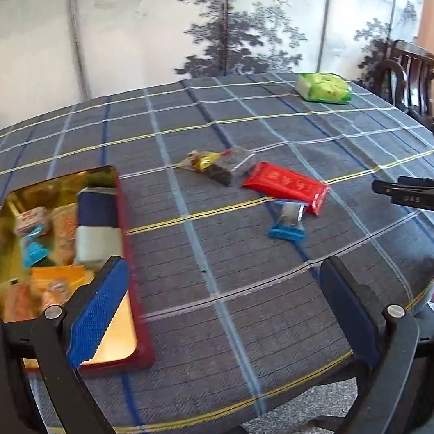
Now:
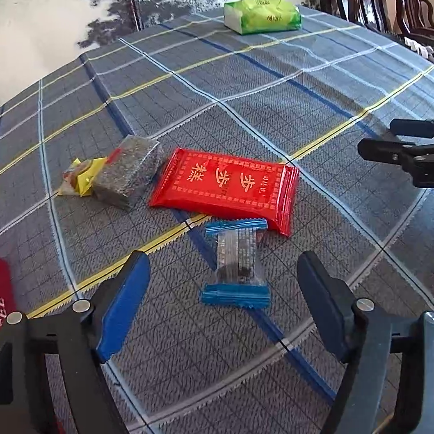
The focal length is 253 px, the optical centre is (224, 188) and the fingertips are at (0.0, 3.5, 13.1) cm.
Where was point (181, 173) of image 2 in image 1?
[264, 173]
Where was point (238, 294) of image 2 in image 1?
[289, 232]
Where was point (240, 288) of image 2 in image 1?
[291, 229]
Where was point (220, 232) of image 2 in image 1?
[284, 203]
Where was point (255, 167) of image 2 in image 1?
[306, 180]
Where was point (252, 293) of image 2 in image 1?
[297, 233]
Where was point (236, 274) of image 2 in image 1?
[290, 221]
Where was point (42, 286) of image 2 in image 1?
[160, 212]
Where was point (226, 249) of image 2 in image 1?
[287, 209]
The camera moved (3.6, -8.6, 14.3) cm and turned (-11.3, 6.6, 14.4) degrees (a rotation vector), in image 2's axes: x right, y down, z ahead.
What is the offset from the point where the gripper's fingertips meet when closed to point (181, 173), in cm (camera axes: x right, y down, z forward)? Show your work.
Match in image 1: (264, 173)
Lens distortion: small
Without the rotation = (264, 173) rotated by (11.3, -6.6, -14.4) degrees = (224, 116)
Parallax in y = 116 - 173 = -57 px
Pixels from centre = 116 - 188 = -72 px
Depth = (focal length · move down - pixels from centre · move ahead) / parallax = (253 · (-8.6) - (-72) · 14.3) / (-57) = (-2175.8 - (-1029.6)) / (-57) = -1146.2 / (-57) = 20.1 cm
Right of the camera = (x - centre x) · depth / focal length = (181 - 224) · 20.1 / 253 = -3.4 cm
Down from the camera = (y - centre y) · depth / focal length = (173 - 188) · 20.1 / 253 = -1.2 cm
Offset = (right, down, depth) - fingertips = (-3.4, -1.2, 20.1) - (0.0, 3.5, 13.1) = (-3.4, -4.7, 7.0) cm
Between the fingers? no
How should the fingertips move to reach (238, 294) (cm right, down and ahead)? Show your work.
Match in image 1: (289, 232)
Lens distortion: small
Without the rotation = (289, 232) rotated by (11.3, -6.6, -14.4) degrees = (261, 168)
Parallax in y = 168 - 294 = -126 px
Pixels from centre = 168 - 188 = -20 px
Depth = (focal length · move down - pixels from centre · move ahead) / parallax = (253 · (-8.6) - (-20) · 14.3) / (-126) = (-2175.8 - (-286)) / (-126) = -1889.8 / (-126) = 15.0 cm
Right of the camera ≈ 0.9 cm
Down from the camera ≈ 6.7 cm
Offset = (right, down, depth) - fingertips = (0.9, 6.7, 15.0) - (0.0, 3.5, 13.1) = (0.9, 3.2, 1.9) cm
Between the fingers? no
